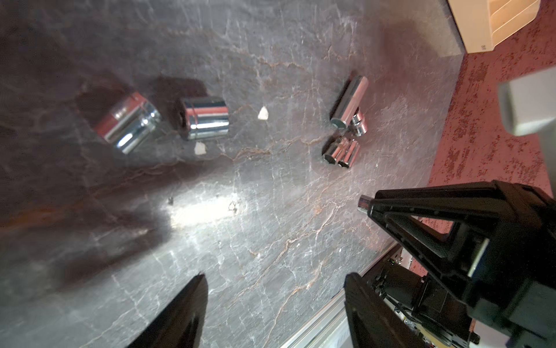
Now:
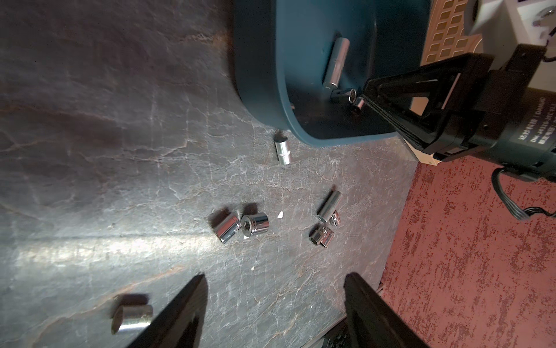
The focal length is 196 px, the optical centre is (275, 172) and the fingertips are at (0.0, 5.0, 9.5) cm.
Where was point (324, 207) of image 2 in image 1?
[340, 104]
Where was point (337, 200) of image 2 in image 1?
[357, 89]
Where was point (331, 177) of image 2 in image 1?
[345, 53]
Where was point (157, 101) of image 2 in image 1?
out of view
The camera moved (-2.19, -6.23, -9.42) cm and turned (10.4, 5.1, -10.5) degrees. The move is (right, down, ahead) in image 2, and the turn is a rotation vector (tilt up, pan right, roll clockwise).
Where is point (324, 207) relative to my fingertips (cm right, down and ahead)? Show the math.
In image 1: (340, 104)
Lens distortion: small, but non-square pixels can throw off triangulation
Depth by eye: about 28.7 cm
Right of the camera: about 7.2 cm
Down from the camera: about 4.7 cm
Offset = (right, down, depth) - fingertips = (7.2, 4.7, 28.7) - (0.0, 5.0, 9.5) = (7.2, -0.3, 19.2) cm
Between the fingers? no
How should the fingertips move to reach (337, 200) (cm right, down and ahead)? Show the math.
In image 1: (357, 89)
Lens distortion: small, but non-square pixels can throw off triangulation
Depth by eye: about 29.2 cm
Right of the camera: about 9.3 cm
Down from the camera: about 3.8 cm
Offset = (right, down, depth) - fingertips = (9.3, 3.8, 29.2) - (0.0, 5.0, 9.5) = (9.3, -1.2, 19.7) cm
Between the fingers? no
